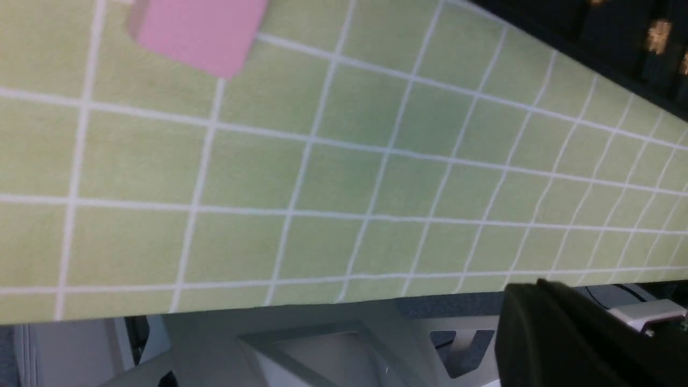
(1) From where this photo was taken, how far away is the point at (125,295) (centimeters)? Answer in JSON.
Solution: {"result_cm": 22.3}
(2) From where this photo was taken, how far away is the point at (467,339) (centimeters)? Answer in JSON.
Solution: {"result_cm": 62.2}
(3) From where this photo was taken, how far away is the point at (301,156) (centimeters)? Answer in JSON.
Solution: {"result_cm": 23.7}
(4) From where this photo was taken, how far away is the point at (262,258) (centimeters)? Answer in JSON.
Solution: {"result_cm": 25.1}
